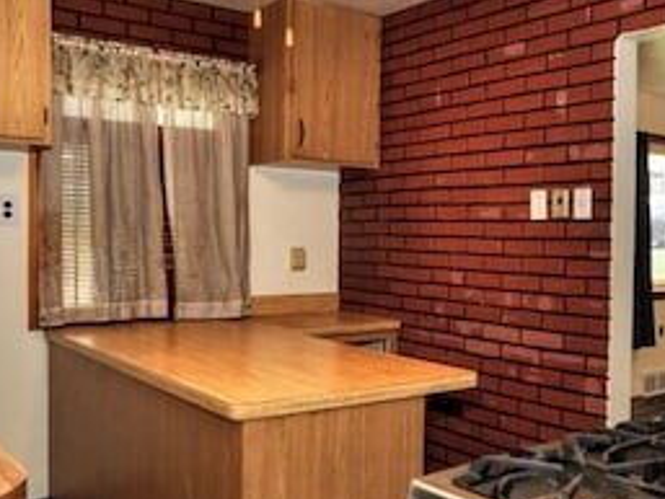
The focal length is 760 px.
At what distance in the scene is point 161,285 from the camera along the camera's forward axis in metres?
3.54

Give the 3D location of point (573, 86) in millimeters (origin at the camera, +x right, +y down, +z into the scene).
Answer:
(931, -629, 2941)

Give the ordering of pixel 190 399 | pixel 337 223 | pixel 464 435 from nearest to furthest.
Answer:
pixel 190 399 → pixel 464 435 → pixel 337 223

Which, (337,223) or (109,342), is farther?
(337,223)

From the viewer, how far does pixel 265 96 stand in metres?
3.75

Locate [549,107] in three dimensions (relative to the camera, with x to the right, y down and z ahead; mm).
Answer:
(868, -567, 3035)

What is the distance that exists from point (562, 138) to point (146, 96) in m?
1.83

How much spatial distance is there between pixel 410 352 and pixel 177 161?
1450mm

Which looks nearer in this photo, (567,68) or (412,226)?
(567,68)

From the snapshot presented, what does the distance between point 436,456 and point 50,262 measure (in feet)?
6.42

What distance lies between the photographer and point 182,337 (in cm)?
304

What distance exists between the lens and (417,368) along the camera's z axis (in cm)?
235

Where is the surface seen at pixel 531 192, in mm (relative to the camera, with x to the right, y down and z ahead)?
(816, -233, 3111)

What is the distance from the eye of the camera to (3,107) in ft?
9.46

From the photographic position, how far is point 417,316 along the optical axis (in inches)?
146

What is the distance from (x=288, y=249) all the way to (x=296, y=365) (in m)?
1.68

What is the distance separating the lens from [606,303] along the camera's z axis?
280 cm

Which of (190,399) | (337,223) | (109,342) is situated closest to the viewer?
(190,399)

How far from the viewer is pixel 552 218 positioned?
3.02 m

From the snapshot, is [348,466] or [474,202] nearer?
[348,466]

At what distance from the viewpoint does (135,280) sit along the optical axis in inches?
137

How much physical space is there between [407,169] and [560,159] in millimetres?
948

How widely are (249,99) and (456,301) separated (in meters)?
1.41
